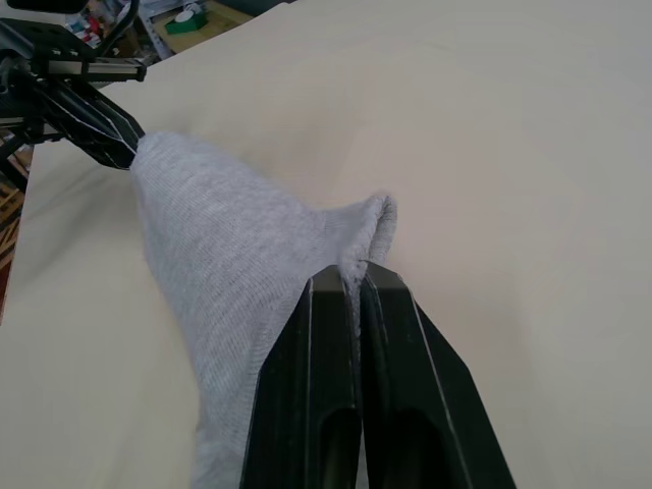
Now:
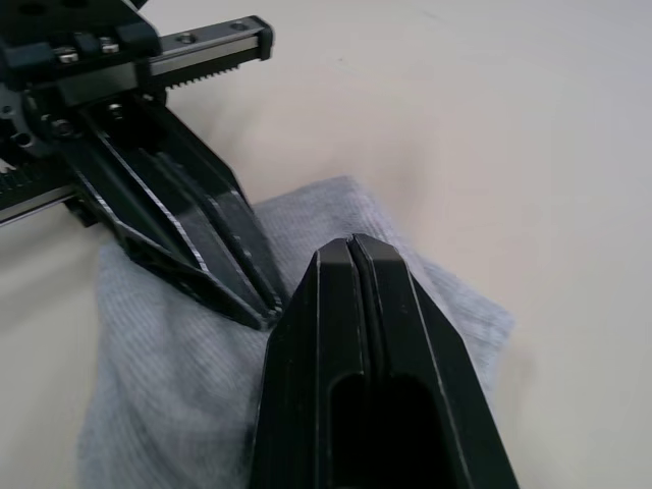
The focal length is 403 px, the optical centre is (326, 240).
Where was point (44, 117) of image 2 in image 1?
moved
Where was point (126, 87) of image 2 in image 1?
moved
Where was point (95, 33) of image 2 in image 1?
moved
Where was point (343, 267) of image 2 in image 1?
on the gripper
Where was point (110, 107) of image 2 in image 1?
moved
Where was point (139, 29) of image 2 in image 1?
moved
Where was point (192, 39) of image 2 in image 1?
moved
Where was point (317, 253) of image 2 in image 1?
on the gripper
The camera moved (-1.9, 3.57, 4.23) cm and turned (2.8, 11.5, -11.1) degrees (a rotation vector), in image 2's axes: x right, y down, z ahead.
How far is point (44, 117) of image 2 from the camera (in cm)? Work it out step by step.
Match in image 1: it moved, so can't triangulate
Estimated depth ≈ 10.8 cm
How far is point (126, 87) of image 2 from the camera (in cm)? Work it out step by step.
Match in image 1: it moved, so can't triangulate
Estimated depth ≈ 12.0 cm
